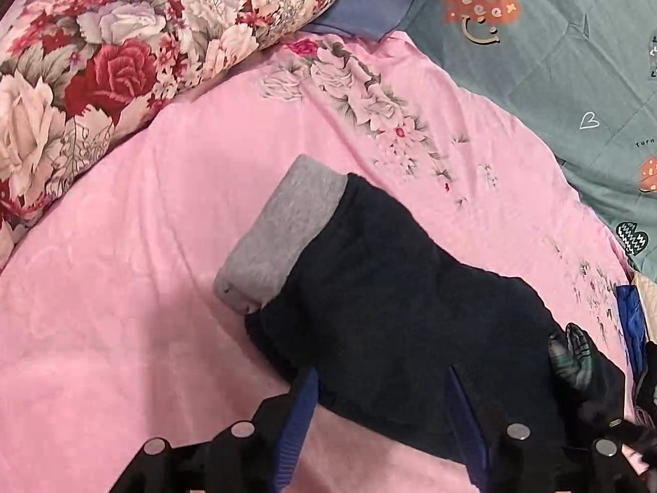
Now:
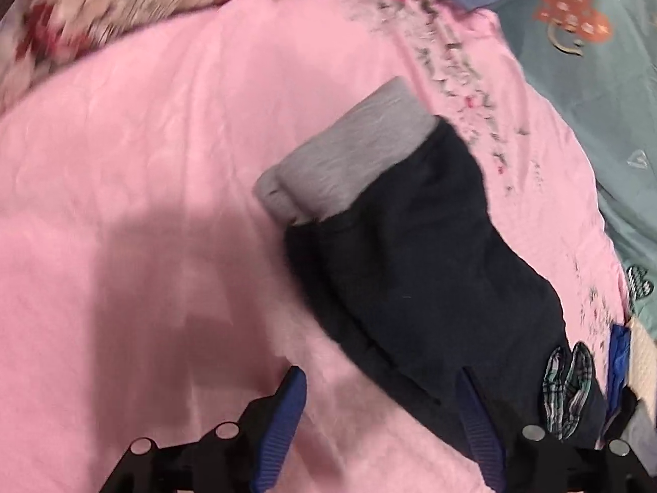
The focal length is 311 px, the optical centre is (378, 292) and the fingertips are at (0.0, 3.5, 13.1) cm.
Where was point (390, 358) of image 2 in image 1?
[356, 404]
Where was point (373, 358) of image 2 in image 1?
[344, 407]
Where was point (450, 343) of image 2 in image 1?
[410, 372]
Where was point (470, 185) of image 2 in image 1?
[397, 226]
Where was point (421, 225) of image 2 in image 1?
[350, 281]
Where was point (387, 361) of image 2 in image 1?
[354, 407]
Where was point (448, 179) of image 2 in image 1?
[369, 231]
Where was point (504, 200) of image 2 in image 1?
[457, 214]
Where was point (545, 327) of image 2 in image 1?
[523, 323]
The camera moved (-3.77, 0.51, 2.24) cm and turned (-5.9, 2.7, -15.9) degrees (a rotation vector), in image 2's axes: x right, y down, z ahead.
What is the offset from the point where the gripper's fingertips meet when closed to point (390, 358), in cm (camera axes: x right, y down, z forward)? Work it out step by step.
Match in image 1: (356, 404)
Lens distortion: small
With the camera's turn undone = (356, 404) rotated by (5.9, -2.7, 15.9) degrees = (317, 358)
Disparity in x = 317 - 390 = -73 px
Pixels from centre = 317 - 378 = -61 px
Depth = (focal length * move right - pixels from centre * move ahead) / disparity = (311 * (-3.77) - (-61) * 2.24) / (-73) = (-1172.47 - (-136.64)) / (-73) = -1035.83 / (-73) = 14.2 cm
Right of the camera = (x - centre x) * depth / focal length = (390 - 378) * 14.2 / 311 = 0.5 cm
Down from the camera = (y - centre y) * depth / focal length = (358 - 292) * 14.2 / 311 = 3.0 cm
Offset = (right, down, depth) - fingertips = (0.5, 3.0, 14.2) - (0.0, 3.5, 13.1) = (0.5, -0.5, 1.1) cm
Between the fingers? maybe
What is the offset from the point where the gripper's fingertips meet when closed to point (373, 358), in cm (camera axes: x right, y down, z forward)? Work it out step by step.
Match in image 1: (344, 407)
Lens distortion: small
With the camera's turn undone = (344, 407) rotated by (5.9, -2.7, 15.9) degrees = (305, 358)
Disparity in x = 305 - 373 = -68 px
Pixels from centre = 305 - 378 = -73 px
Depth = (focal length * move right - pixels from centre * move ahead) / disparity = (311 * (-3.77) - (-73) * 2.24) / (-68) = (-1172.47 - (-163.52)) / (-68) = -1008.95 / (-68) = 14.8 cm
Right of the camera = (x - centre x) * depth / focal length = (373 - 378) * 14.8 / 311 = -0.2 cm
Down from the camera = (y - centre y) * depth / focal length = (358 - 292) * 14.8 / 311 = 3.1 cm
Offset = (right, down, depth) - fingertips = (-0.2, 3.1, 14.8) - (0.0, 3.5, 13.1) = (-0.2, -0.4, 1.7) cm
Between the fingers? no
